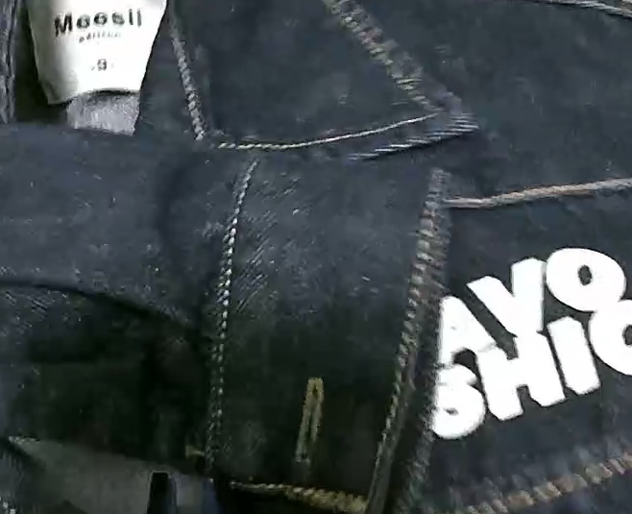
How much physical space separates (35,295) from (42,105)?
7.3 cm

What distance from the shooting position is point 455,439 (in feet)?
0.389

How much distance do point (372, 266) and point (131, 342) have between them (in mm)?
57

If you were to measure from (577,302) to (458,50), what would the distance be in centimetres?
8.4

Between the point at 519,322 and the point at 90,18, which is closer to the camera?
the point at 519,322

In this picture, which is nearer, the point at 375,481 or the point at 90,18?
the point at 375,481

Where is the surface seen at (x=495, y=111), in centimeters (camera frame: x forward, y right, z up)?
(15.6, 5.0, 4.0)

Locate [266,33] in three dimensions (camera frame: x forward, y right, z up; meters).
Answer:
(0.170, -0.012, 0.067)

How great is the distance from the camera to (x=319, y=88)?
0.541 ft

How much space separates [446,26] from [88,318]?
5.39 inches

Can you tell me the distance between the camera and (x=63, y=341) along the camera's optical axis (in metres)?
0.130

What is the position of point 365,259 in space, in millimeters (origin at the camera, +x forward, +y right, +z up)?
(131, 11, 0)

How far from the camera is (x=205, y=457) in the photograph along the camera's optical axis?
122 mm

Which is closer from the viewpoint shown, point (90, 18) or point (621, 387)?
point (621, 387)

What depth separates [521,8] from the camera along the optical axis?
175 mm

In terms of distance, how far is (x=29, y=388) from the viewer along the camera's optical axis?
12.6 cm

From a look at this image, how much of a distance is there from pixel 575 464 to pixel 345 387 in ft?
0.173

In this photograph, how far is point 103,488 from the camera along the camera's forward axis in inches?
4.73

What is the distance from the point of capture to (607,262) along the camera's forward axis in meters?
0.129

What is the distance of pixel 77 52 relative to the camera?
6.77 inches

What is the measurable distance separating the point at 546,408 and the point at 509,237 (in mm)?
41
